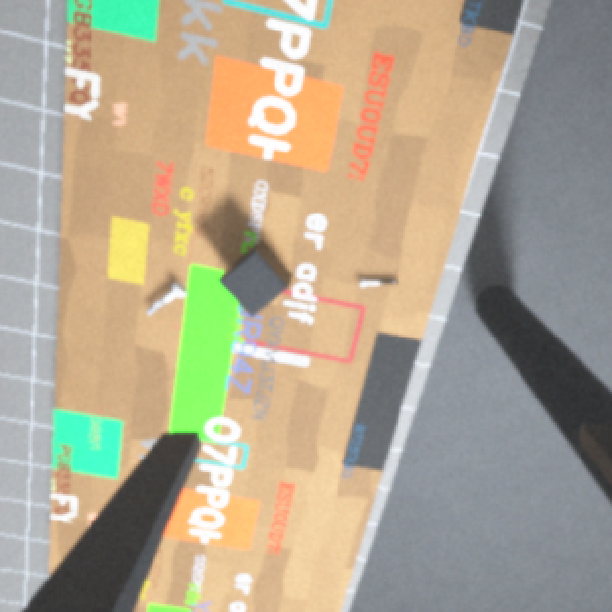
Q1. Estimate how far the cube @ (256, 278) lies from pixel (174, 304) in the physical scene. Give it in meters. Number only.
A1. 0.072

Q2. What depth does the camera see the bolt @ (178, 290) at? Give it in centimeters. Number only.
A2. 32.2

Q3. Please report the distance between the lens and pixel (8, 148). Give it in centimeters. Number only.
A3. 30.8

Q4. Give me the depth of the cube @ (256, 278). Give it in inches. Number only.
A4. 11.6

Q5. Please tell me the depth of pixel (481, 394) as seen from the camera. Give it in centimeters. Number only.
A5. 115.5

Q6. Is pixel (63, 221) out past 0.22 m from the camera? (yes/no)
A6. yes

